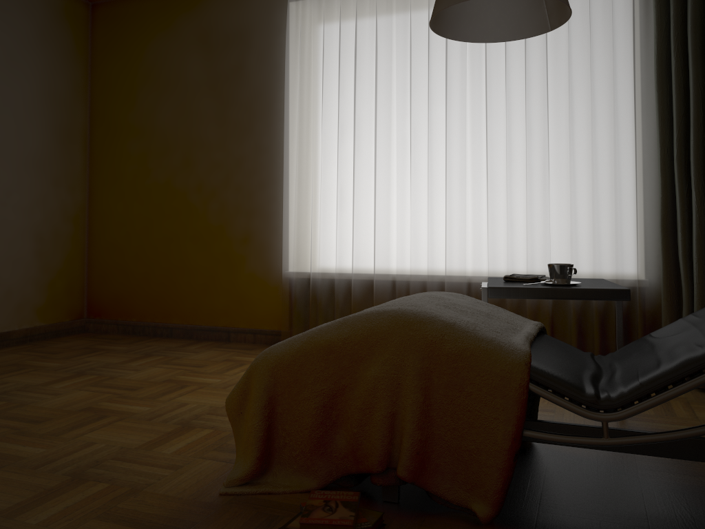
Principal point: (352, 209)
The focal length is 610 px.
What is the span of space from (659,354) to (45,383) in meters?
2.69

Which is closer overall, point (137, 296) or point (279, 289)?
point (279, 289)

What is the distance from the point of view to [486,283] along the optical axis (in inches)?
108

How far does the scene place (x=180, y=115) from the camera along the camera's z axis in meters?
4.27

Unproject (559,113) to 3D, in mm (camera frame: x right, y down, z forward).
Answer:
(1119, -518, 3289)

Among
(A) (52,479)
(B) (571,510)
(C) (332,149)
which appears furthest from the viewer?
(C) (332,149)

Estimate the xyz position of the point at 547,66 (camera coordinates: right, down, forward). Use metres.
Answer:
(1.06, -0.78, 3.29)

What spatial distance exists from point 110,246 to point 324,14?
7.48 ft

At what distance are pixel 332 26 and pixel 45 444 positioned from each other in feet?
9.07

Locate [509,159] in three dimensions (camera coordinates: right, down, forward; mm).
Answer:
(864, -276, 3340)

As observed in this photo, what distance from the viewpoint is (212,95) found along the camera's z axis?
13.7 feet

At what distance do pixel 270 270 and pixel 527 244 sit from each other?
164cm

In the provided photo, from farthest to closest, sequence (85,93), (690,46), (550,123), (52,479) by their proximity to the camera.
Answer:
(85,93), (550,123), (690,46), (52,479)

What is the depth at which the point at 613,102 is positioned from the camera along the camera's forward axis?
10.4 ft

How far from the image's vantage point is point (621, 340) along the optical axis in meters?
2.42

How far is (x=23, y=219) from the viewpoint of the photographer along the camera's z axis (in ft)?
13.2

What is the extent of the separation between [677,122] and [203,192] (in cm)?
289

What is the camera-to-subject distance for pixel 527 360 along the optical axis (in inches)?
60.6

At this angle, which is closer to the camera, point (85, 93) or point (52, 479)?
point (52, 479)

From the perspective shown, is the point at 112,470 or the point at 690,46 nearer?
the point at 112,470

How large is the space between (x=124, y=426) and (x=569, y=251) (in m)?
2.30

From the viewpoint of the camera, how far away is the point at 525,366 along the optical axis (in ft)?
5.01

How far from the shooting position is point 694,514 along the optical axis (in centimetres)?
155
